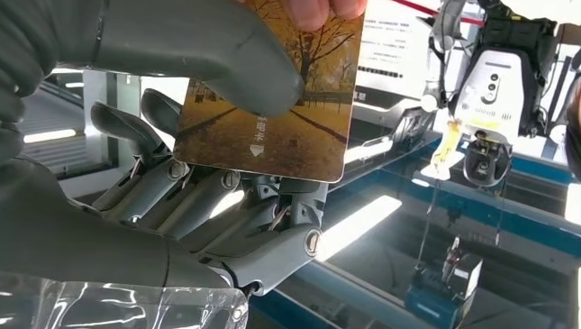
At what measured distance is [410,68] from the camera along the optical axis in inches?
254.33

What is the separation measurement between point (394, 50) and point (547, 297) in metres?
4.640

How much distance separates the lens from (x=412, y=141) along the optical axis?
5.997 meters

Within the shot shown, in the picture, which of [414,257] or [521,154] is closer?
[414,257]

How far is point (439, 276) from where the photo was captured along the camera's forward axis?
6.734 feet

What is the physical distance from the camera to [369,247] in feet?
11.174

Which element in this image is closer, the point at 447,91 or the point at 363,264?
the point at 447,91

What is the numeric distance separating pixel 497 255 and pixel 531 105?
2264 mm

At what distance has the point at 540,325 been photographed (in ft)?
8.918

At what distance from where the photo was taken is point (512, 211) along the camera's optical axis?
12.390ft

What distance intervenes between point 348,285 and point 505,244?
199.8cm

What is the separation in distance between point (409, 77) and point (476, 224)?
3340mm

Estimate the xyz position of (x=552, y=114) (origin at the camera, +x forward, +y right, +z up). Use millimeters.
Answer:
(1615, 1100, 208)

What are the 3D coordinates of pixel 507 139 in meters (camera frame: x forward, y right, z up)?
(1.674, 0.940, 0.110)

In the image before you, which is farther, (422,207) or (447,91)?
(422,207)

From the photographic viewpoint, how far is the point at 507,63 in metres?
1.580

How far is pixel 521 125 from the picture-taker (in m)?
1.617
